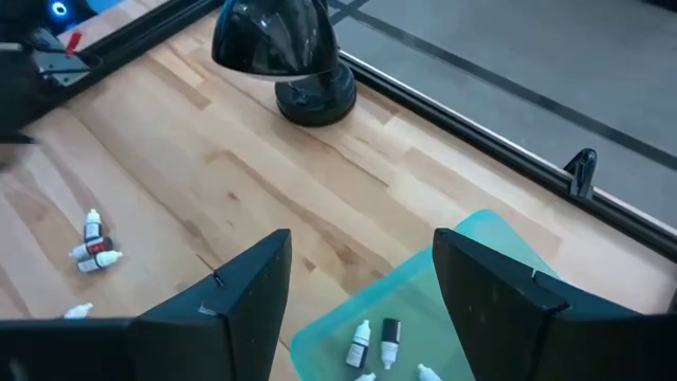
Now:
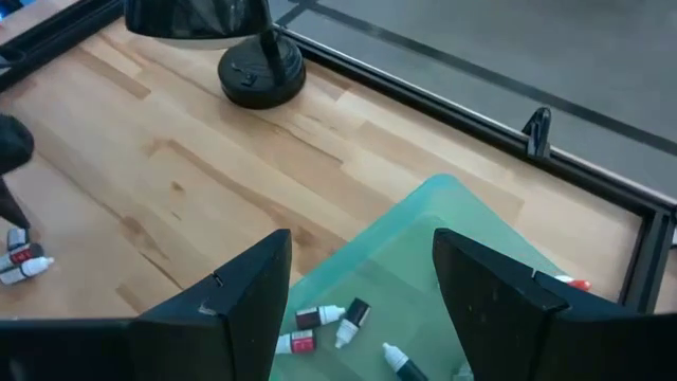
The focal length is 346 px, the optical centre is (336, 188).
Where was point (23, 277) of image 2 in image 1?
[97, 267]
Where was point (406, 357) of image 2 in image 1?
[438, 377]
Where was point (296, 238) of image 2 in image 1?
[341, 255]
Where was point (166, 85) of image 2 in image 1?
[225, 97]
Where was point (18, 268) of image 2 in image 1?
[93, 258]
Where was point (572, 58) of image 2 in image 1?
[616, 83]
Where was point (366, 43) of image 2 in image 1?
[404, 54]
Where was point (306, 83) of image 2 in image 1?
[355, 105]
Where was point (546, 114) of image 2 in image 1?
[592, 156]
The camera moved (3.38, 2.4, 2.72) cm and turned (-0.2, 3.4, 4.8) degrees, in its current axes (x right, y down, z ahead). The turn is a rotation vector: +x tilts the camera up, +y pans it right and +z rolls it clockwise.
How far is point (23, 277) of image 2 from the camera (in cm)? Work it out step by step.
Same point in image 1: (97, 267)
Lens distortion: small
Corrected for the turn = (97, 267) rotated by (0.2, -3.4, -4.8) degrees = (73, 291)
Parallax in x = 73 - 23 = 50 px
Pixels from centre = 73 - 336 = -263 px
Depth = (focal length * move right - pixels from centre * move ahead) / parallax = (346 * 3.38 - (-263) * 2.72) / 50 = (1169.48 - (-715.36)) / 50 = 1884.84 / 50 = 37.7 cm
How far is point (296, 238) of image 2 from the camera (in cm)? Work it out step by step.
Same point in image 1: (341, 255)
Lens distortion: small
Corrected for the turn = (341, 255) rotated by (0.2, -3.4, -4.8) degrees = (326, 254)
Parallax in x = 326 - 296 = 30 px
Pixels from centre = 326 - 336 = -10 px
Depth = (focal length * move right - pixels from centre * move ahead) / parallax = (346 * 3.38 - (-10) * 2.72) / 30 = (1169.48 - (-27.2)) / 30 = 1196.68 / 30 = 39.9 cm
